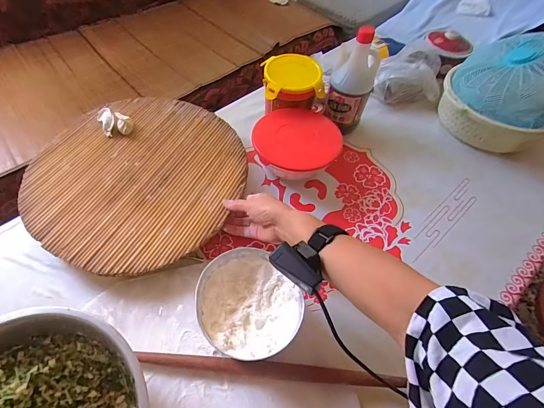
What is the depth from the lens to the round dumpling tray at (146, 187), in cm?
60.4
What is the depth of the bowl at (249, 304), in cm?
45.4
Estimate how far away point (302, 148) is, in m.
0.607
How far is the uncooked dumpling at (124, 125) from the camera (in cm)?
65.9
